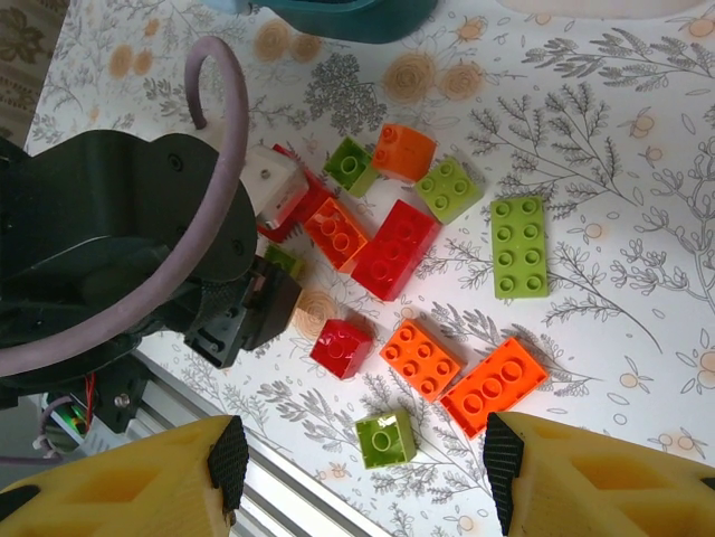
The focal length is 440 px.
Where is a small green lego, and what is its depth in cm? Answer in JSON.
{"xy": [385, 436], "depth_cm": 28.9}
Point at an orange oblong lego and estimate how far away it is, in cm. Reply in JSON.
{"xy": [494, 386], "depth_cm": 27.1}
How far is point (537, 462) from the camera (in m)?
0.069
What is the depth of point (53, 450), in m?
0.465
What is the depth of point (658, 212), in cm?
25.0
